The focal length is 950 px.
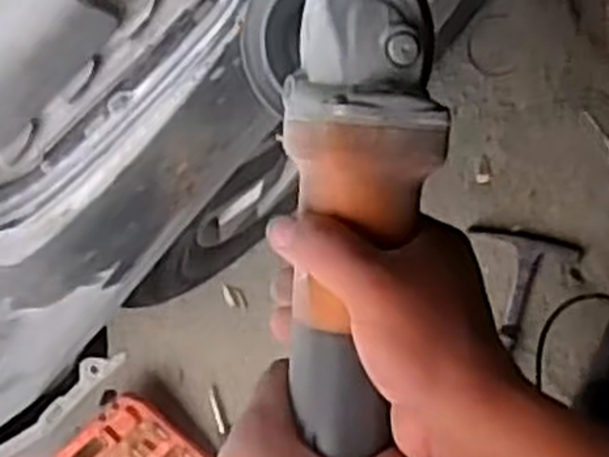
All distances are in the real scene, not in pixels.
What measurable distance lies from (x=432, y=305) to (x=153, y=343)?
104.4cm

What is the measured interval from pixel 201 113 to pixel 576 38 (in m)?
0.849

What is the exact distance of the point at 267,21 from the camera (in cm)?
49.9

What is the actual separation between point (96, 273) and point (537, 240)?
0.840 m

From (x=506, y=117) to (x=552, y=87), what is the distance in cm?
7.3

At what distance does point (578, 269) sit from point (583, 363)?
0.132m

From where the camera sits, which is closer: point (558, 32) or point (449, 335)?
point (449, 335)

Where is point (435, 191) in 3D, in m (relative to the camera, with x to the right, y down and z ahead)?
(0.180, -0.050, 1.302)

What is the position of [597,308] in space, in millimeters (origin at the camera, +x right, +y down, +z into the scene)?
(405, 110, 1301)

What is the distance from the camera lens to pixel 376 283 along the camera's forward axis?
1.396 ft

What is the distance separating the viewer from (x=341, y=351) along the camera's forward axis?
45.2 centimetres

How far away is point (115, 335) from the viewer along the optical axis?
4.555 ft

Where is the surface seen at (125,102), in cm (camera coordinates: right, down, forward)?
(-9.8, -6.9, 52.3)

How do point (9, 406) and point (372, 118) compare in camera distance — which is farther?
point (9, 406)

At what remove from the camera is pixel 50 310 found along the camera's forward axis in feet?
2.036

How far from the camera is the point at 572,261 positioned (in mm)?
1312

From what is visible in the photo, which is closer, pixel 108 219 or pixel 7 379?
pixel 108 219

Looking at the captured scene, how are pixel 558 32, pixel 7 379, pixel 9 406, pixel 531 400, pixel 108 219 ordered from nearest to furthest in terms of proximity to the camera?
pixel 531 400 → pixel 108 219 → pixel 7 379 → pixel 9 406 → pixel 558 32

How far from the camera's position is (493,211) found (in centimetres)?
131.3

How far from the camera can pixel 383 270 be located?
1.403 feet

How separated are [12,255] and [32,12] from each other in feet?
0.529

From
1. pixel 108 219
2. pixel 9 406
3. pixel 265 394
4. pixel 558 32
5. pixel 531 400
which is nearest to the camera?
pixel 531 400

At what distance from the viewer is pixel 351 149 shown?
431mm
